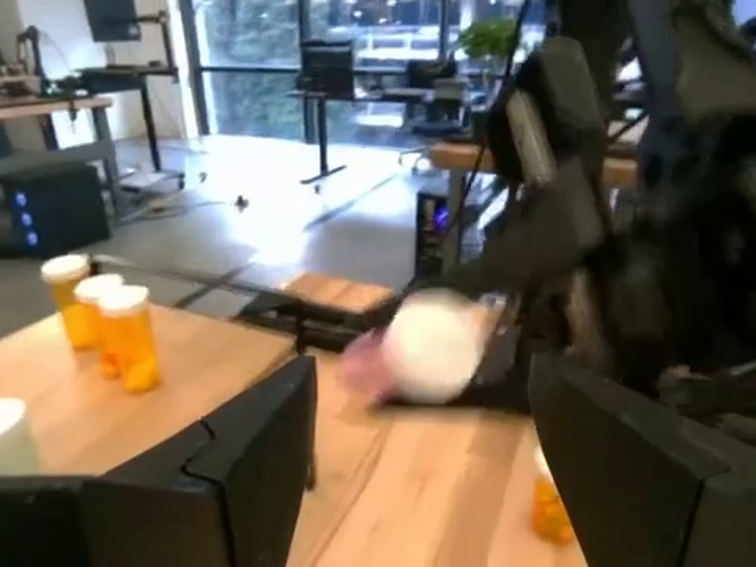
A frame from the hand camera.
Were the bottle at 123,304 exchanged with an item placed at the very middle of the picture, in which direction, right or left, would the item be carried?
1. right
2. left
2
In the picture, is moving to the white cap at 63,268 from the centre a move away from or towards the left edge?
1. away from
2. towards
2
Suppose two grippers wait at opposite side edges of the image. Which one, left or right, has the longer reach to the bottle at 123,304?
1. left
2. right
2
